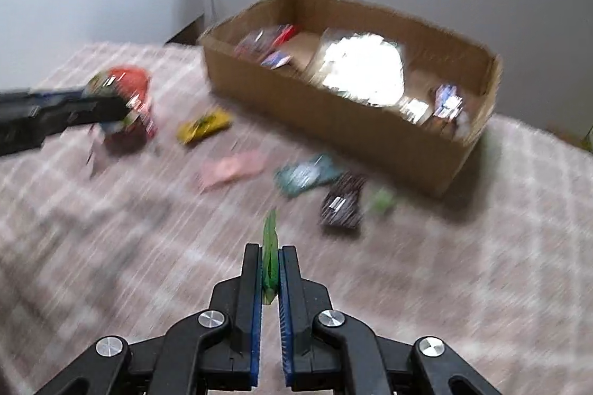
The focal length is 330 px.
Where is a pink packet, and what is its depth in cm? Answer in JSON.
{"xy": [232, 168], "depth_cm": 25.7}
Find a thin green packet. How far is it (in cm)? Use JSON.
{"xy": [270, 245], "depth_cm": 11.9}
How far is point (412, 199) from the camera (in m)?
0.225
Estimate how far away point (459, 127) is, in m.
0.235
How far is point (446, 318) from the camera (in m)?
0.164
